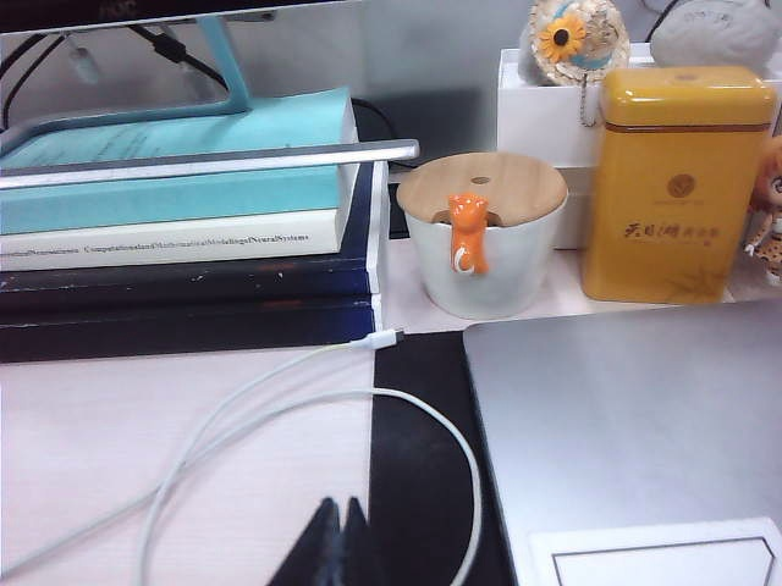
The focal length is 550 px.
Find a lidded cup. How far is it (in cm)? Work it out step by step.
Location: (483, 250)
Endpoints: (411, 235), (554, 235)
Size in pixels = 554 - 411 = 143 px
Real size ~ 8.6 cm
Depth = focal length * real size / size in pixels = 550 * 8.6 / 143 = 33.1 cm
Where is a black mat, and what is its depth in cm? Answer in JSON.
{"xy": [417, 368], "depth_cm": 32.4}
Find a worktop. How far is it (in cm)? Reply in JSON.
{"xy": [98, 438], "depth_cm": 30.0}
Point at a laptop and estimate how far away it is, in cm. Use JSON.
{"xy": [624, 416], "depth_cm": 25.7}
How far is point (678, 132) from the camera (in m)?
0.303
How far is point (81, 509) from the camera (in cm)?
26.3
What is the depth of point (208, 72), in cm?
46.6
